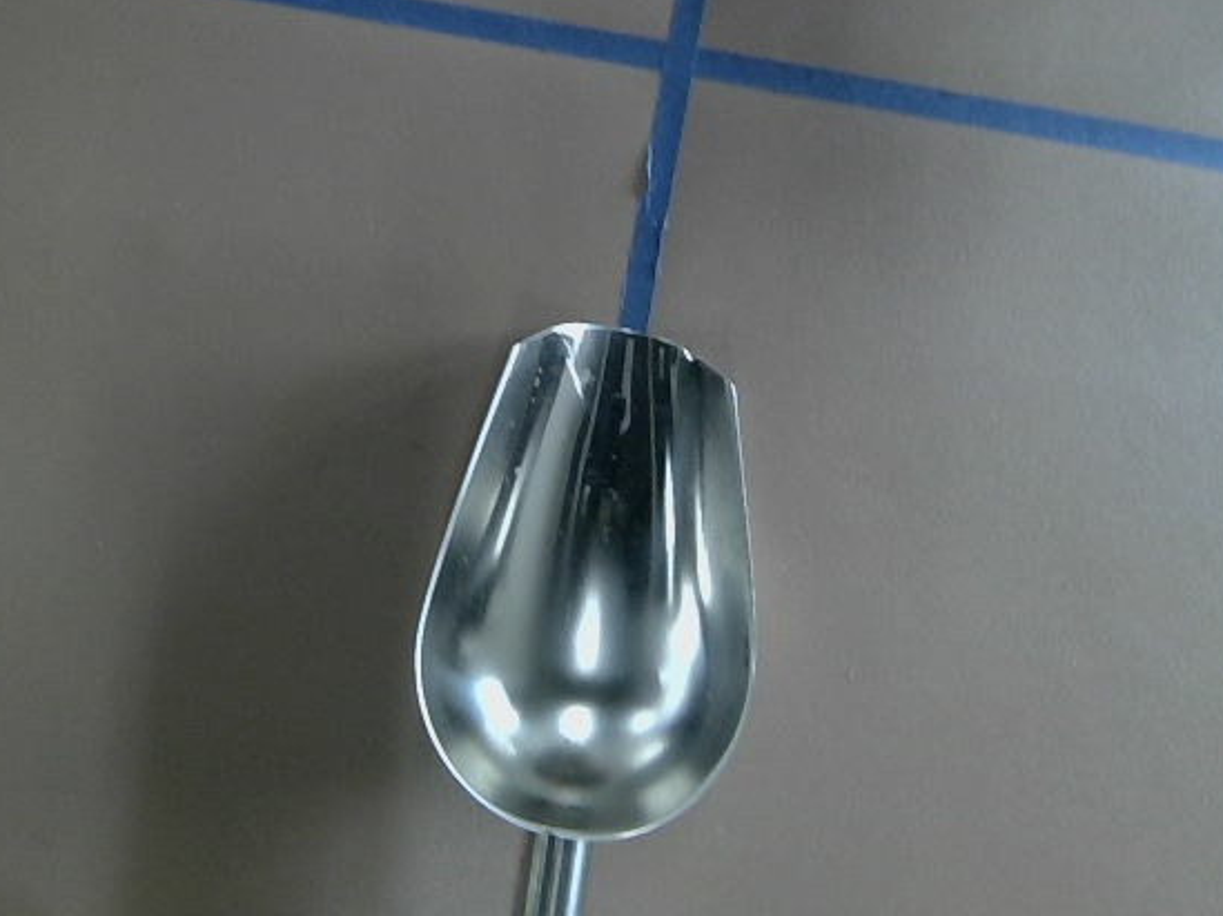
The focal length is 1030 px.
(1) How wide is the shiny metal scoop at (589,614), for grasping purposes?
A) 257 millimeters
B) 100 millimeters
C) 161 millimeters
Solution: B) 100 millimeters
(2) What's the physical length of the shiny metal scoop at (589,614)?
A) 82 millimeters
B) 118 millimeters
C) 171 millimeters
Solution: C) 171 millimeters
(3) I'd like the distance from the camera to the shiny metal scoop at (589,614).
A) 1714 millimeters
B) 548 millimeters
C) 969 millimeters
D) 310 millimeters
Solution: D) 310 millimeters
